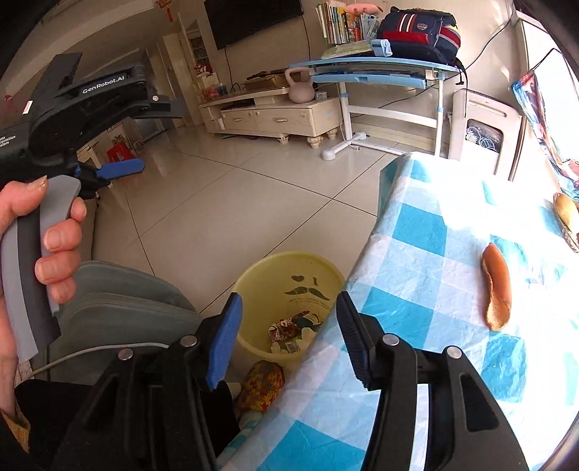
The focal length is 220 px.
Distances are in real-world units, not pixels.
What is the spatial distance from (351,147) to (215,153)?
114.8 centimetres

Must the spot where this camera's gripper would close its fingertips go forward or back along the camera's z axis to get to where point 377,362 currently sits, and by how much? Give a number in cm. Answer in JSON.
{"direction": "back", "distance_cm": 6.0}

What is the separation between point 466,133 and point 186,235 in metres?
1.451

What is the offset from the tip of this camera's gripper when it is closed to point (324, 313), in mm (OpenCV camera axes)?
(84, 139, 398)

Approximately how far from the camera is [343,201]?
0.912 meters

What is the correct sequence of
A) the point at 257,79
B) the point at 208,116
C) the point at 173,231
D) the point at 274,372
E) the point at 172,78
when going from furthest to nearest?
the point at 172,78, the point at 208,116, the point at 257,79, the point at 173,231, the point at 274,372

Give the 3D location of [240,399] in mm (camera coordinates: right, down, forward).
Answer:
(-110, 348, 399)

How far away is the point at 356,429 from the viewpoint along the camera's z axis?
95 millimetres

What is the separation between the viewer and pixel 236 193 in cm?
115.2

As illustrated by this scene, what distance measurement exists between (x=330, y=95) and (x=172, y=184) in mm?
1322

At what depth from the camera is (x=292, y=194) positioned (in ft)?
3.362

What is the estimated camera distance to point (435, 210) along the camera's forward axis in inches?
7.96

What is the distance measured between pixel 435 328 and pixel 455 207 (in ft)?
0.489

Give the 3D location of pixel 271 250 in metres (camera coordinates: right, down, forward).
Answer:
(-0.065, 0.027, 0.806)

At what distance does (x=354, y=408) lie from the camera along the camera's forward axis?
0.344 feet

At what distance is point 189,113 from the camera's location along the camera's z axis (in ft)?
10.115

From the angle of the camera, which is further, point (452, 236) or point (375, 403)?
point (452, 236)

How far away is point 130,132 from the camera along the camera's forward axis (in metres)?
3.580

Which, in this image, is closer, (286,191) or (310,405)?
(310,405)

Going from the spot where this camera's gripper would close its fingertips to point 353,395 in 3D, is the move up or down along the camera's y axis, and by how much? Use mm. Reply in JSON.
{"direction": "down", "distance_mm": 59}

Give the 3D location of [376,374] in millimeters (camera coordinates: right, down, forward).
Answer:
(31, 47, 65)

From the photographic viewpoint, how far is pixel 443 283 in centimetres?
14.8

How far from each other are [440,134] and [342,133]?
636 mm

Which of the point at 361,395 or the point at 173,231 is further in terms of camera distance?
the point at 173,231

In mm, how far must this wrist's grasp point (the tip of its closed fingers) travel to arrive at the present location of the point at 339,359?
51

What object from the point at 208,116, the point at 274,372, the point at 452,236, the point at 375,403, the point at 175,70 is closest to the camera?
the point at 375,403

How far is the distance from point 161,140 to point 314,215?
12.916 feet
